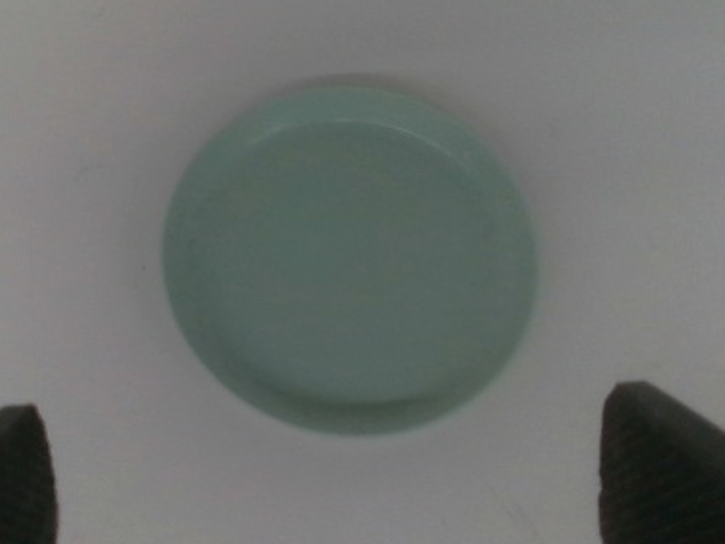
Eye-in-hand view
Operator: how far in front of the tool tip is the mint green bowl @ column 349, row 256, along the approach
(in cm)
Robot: Looking down the gripper's axis, the fingertips are behind the mint green bowl @ column 349, row 256 by 31.9 centimeters.
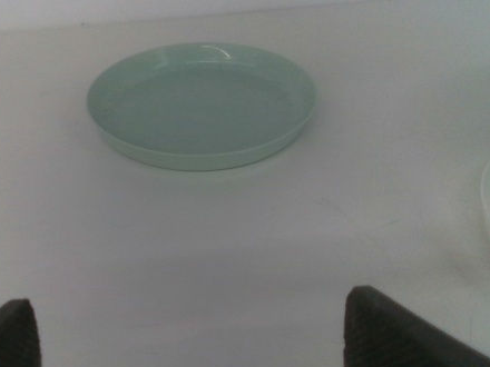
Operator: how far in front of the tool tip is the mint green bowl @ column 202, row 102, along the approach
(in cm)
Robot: Looking down the gripper's axis, the fingertips are behind the mint green bowl @ column 202, row 102 by 33.6 centimeters.
